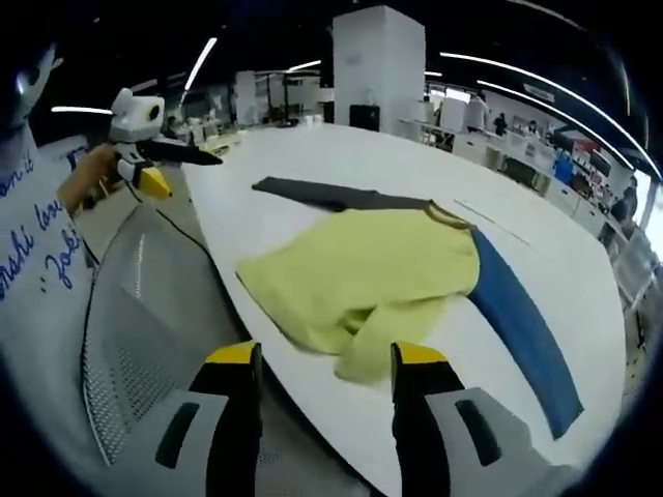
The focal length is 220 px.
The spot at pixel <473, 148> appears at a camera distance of 1.768 meters.
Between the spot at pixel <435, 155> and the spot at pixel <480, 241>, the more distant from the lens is the spot at pixel <435, 155>.
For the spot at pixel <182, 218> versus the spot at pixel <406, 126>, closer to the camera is the spot at pixel <182, 218>.
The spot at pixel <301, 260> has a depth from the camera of 0.343 meters.
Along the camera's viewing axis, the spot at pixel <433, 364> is 0.078 meters out.
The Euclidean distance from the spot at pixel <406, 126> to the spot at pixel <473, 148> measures 1.270 meters.
